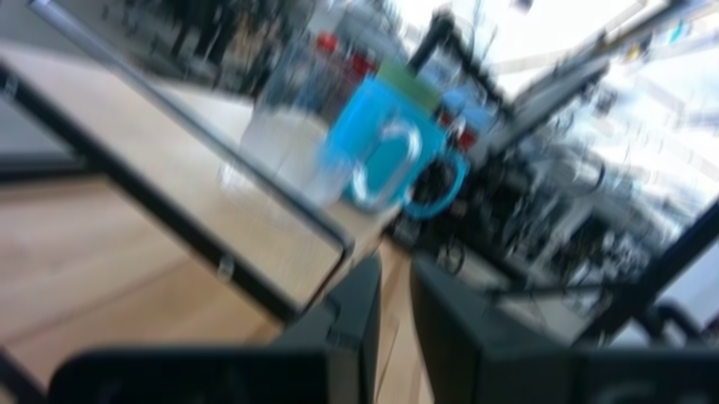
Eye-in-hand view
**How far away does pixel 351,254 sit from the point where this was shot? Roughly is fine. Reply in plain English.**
Pixel 351,254 sits 136 mm from the camera.

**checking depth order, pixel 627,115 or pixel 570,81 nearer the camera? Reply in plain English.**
In the comparison between pixel 627,115 and pixel 570,81, the closer to the camera is pixel 570,81.

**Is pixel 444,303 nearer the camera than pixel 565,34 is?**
Yes.

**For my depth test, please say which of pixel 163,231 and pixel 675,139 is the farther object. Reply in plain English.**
Comparing how far pixel 163,231 and pixel 675,139 are from the camera, the farther is pixel 675,139.

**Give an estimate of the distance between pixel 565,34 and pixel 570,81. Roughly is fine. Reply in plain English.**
The segment joining pixel 565,34 and pixel 570,81 has a length of 3657 mm.

